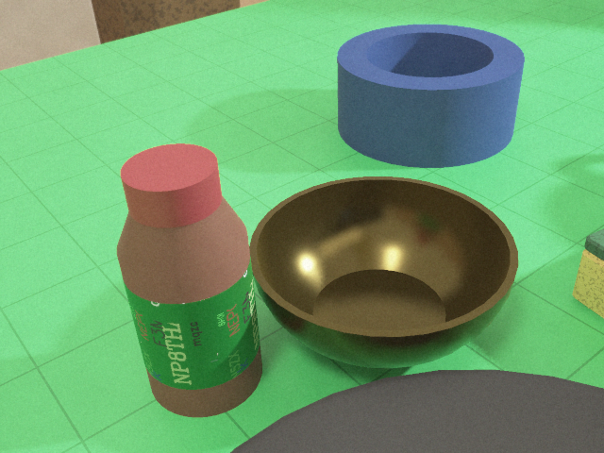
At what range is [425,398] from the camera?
0.214 meters

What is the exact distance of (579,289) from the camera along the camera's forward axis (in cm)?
27.5

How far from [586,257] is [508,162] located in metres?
0.124

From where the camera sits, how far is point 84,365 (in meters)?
0.262

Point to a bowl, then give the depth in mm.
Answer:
(383, 269), 297 mm

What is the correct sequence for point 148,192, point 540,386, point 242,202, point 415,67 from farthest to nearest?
point 415,67, point 242,202, point 540,386, point 148,192

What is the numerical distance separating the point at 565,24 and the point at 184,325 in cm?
49.6

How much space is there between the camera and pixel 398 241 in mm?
299

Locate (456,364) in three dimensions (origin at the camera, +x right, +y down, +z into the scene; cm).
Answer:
(6.0, 5.3, 25.4)

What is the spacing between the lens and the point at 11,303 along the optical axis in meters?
0.295

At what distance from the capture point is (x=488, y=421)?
0.211m

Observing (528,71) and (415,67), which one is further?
(528,71)

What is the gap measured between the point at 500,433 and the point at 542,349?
0.201 ft

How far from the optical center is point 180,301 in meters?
0.206

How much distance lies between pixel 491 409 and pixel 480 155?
0.200 metres

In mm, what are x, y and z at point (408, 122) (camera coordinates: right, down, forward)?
(59, -58, 365)

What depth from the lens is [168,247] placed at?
7.88 inches

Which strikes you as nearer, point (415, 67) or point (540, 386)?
point (540, 386)
